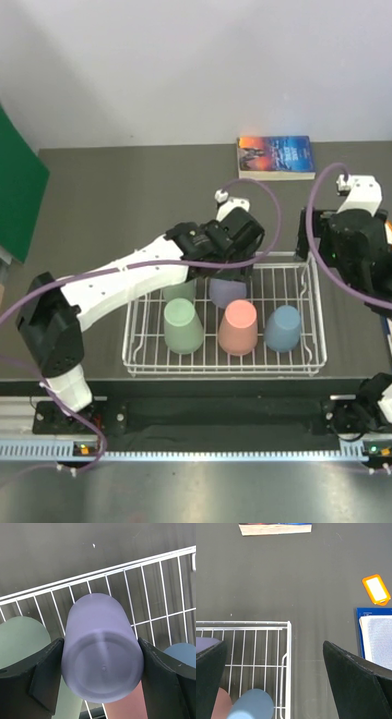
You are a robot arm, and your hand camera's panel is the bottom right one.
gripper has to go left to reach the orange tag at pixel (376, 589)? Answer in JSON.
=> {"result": false}
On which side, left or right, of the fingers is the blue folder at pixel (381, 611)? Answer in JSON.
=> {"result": "right"}
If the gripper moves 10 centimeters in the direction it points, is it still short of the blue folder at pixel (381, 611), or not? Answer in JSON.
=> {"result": true}
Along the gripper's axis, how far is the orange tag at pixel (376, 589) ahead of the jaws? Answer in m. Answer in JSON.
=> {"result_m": 0.257}
